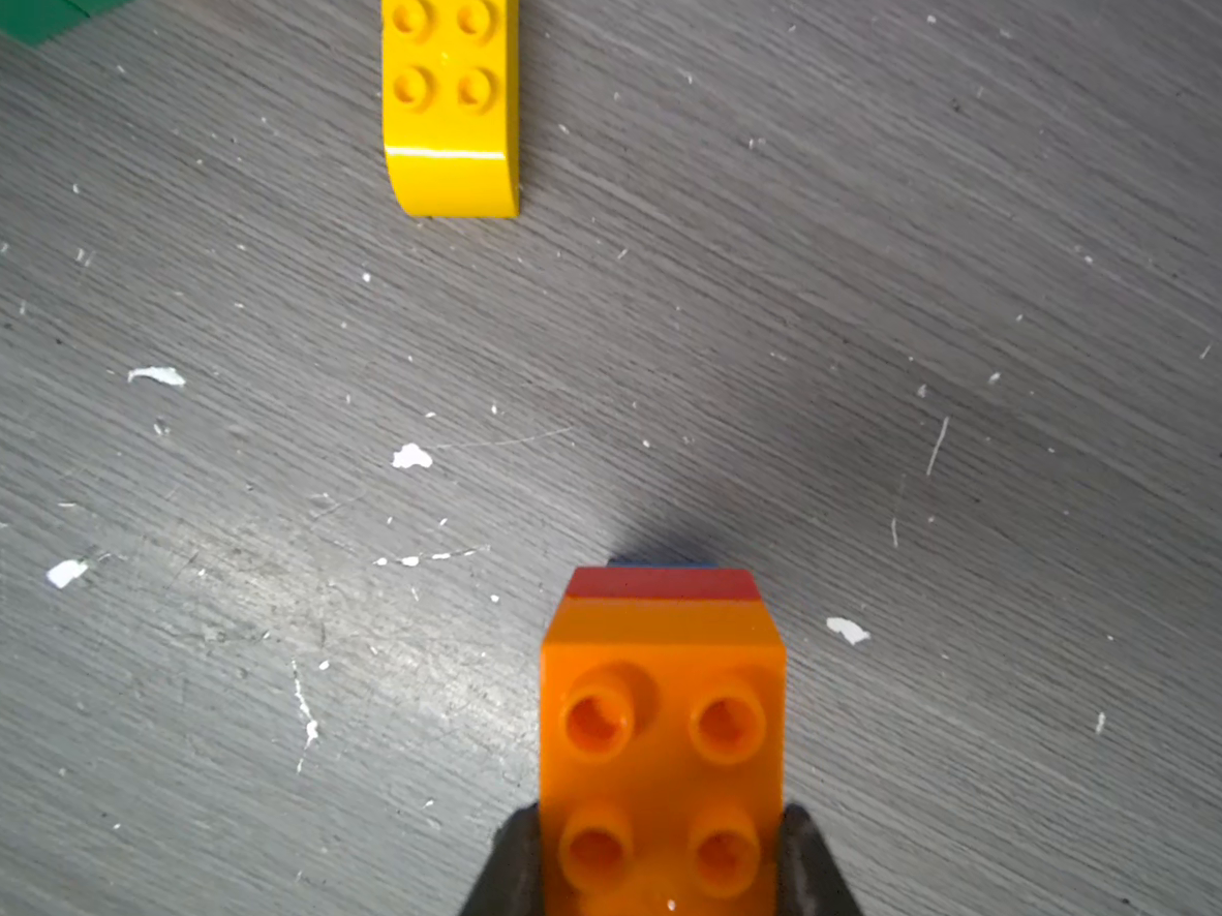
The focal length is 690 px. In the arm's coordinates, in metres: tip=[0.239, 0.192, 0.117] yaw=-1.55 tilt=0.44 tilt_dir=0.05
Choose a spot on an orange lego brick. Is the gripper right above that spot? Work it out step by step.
Orange lego brick: at (664, 652)
Spot straight below the gripper: (672, 841)
Gap right in the picture ≈ -0.001 m
Gap up in the picture ≈ 0.027 m
Picture right, in the arm's axes = (cos(yaw), sin(yaw)) = (cos(-1.55), sin(-1.55)) = (0.021, -1.000)
Picture up, in the arm's axes = (-sin(yaw), cos(yaw)) = (1.000, 0.021)
Move = gap right * picture right + gap up * picture up = -0.001 * (0.021, -1.000) + 0.027 * (1.000, 0.021) = (0.027, 0.002) m
Goal = tip + move = (0.239, 0.192) + (0.027, 0.002) = (0.266, 0.194) m
Distance to move = sqrt(0.027^2 + 0.002^2) = 0.027 m
Lined up (within 0.02 m)? 0.027 >= 0.02, so no
